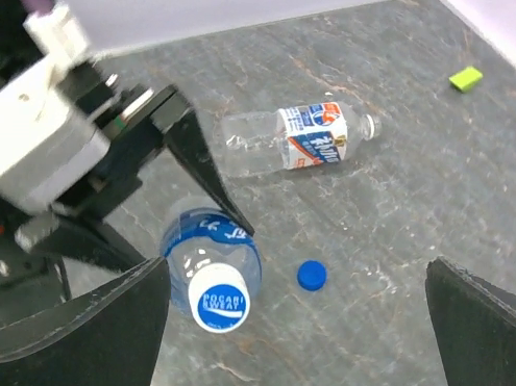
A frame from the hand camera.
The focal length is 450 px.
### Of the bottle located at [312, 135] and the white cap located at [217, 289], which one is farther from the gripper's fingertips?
bottle

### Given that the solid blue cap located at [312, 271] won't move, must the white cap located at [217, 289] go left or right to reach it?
right

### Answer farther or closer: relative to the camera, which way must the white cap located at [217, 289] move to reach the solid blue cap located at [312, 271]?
farther

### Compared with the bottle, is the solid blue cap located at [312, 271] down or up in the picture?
down

